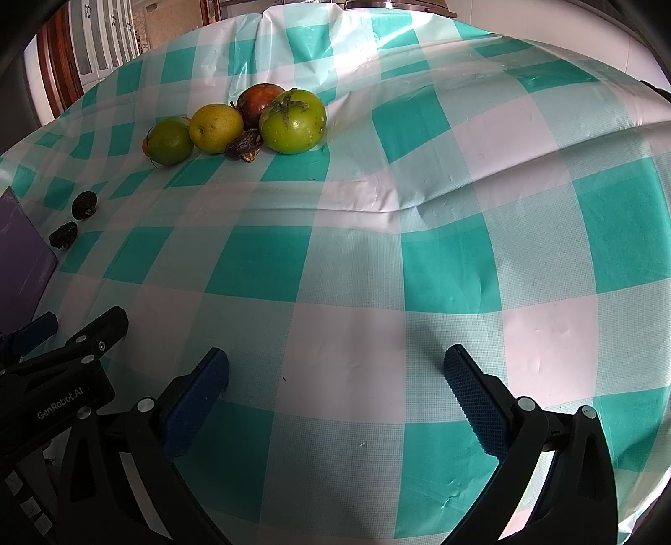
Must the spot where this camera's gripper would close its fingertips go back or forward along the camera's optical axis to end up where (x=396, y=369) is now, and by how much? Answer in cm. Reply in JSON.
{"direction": "back", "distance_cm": 2.0}

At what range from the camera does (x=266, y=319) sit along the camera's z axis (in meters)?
0.126

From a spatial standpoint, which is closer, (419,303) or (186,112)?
(419,303)

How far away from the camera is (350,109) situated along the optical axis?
20.4 cm

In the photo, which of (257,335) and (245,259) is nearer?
(257,335)

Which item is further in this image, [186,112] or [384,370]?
[186,112]

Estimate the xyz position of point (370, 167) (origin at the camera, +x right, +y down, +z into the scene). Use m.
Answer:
(0.024, -0.079, 0.172)

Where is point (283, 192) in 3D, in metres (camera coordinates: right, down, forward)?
(-0.041, -0.065, 0.188)

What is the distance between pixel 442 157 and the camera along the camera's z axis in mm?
125

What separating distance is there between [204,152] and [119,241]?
131 mm

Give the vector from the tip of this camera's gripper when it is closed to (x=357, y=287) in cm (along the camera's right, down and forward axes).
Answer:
(0.9, -3.1, 0.6)

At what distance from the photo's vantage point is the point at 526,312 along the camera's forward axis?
0.099 metres

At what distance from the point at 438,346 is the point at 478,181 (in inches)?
3.41

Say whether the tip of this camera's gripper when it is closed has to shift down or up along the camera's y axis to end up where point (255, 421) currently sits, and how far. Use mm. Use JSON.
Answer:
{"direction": "down", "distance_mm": 27}

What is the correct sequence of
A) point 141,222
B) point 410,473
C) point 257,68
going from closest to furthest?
point 410,473 < point 141,222 < point 257,68

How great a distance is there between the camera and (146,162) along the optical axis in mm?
262

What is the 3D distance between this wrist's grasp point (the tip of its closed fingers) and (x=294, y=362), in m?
0.027

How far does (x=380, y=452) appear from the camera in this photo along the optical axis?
0.288 ft

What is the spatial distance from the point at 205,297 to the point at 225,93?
0.307 m

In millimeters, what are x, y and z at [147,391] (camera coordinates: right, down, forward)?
(-102, 61, 101)

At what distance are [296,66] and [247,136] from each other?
13.8 cm

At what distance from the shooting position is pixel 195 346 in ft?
0.383

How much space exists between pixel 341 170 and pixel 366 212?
0.167 ft

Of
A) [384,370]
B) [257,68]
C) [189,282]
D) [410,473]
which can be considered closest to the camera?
[410,473]

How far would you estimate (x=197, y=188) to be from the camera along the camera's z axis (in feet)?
0.667

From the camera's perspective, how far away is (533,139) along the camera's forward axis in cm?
8.3

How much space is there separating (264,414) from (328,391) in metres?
0.031
